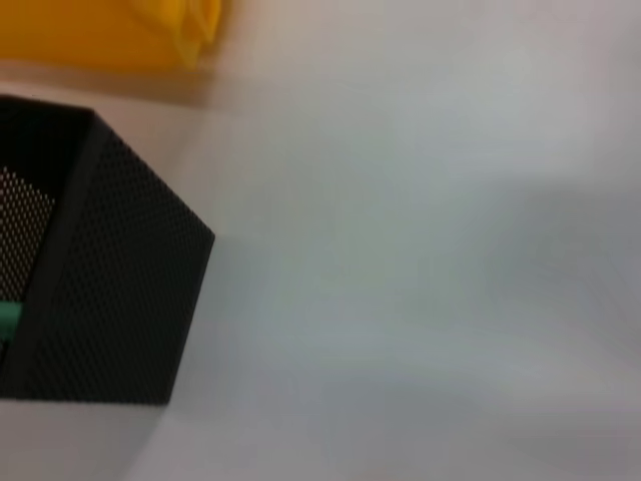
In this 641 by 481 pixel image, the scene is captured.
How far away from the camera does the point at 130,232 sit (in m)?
0.186

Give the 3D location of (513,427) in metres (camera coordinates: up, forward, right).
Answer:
(-0.066, 0.222, 0.072)

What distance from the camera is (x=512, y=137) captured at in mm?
254

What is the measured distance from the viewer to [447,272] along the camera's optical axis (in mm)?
241

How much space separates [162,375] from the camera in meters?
0.228

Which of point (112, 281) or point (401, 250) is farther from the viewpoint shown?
point (401, 250)

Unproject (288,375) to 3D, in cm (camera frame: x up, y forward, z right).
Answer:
(-5.1, 23.7, -1.0)

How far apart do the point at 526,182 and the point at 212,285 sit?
13.4cm

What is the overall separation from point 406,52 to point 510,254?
102 millimetres

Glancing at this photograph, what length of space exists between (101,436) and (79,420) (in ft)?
0.037

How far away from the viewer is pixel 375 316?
0.240 metres

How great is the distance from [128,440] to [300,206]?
0.115 meters

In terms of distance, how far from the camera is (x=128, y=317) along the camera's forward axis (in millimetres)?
196

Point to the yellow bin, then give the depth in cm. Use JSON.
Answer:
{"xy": [190, 30], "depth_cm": 24.0}

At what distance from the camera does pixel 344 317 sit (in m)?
0.241

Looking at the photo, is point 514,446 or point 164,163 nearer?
point 514,446

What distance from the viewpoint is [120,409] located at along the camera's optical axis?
24.1 cm
